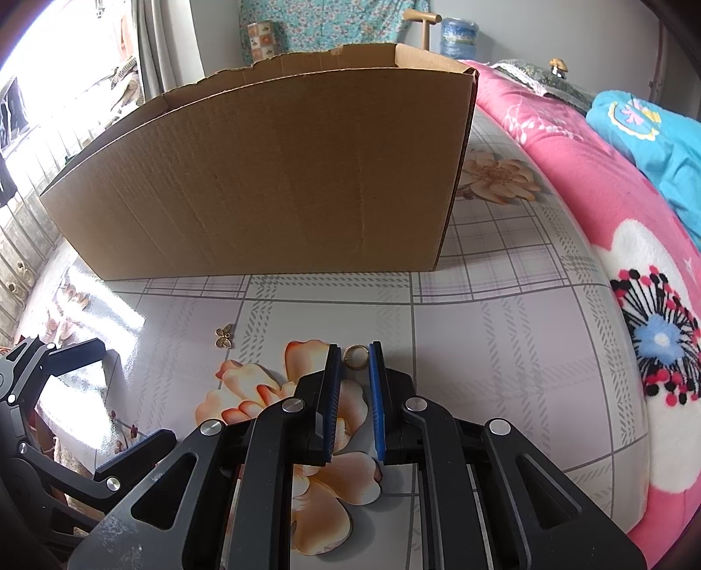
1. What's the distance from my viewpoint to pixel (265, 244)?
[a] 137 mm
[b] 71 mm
a
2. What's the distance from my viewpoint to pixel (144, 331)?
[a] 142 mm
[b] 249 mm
a
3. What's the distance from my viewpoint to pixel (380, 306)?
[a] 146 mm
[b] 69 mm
a
